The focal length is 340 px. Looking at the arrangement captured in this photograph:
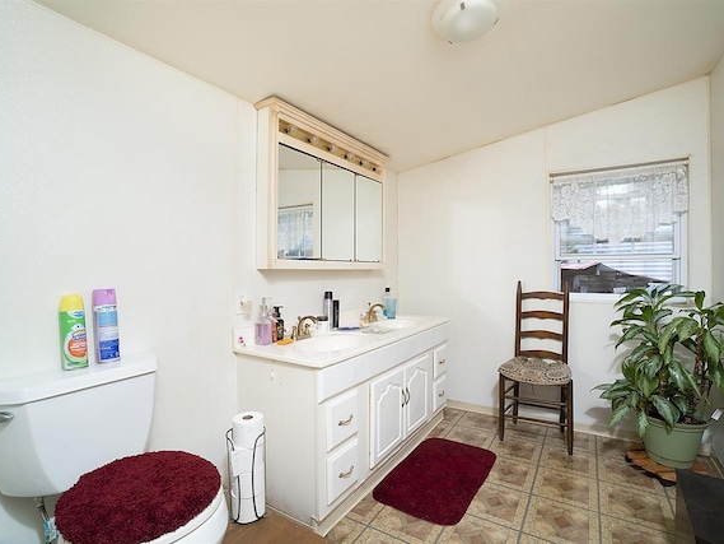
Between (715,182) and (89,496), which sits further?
(715,182)

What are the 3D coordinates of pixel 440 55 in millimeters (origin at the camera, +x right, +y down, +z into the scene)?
(392, -1062, 1671)

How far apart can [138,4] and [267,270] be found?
1205mm

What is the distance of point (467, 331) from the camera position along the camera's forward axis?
2.88 metres

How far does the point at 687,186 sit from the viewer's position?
216 cm

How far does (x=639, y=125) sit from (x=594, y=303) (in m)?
1.26

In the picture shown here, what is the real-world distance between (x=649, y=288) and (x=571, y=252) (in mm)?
541

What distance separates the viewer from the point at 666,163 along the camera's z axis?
2.23 metres

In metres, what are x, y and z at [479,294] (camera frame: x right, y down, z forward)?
(0.99, 0.19, 2.83)

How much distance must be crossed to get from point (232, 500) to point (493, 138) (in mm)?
2846

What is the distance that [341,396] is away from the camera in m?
1.61

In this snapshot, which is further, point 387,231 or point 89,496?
point 387,231

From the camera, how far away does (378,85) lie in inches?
73.6

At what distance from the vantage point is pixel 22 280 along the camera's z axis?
1156 millimetres

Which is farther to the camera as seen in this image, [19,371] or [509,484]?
[509,484]

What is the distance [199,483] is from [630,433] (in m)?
2.72

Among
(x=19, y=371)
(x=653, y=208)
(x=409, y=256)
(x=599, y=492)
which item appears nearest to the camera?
(x=19, y=371)

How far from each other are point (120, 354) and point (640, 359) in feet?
8.67

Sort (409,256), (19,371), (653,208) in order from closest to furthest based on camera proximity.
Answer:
(19,371) → (653,208) → (409,256)

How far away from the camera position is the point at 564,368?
2.29 m

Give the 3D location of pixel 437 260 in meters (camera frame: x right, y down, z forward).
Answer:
(0.68, -0.10, 3.04)

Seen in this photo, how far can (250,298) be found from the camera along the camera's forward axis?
1842 millimetres

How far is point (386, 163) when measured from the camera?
2.83 metres
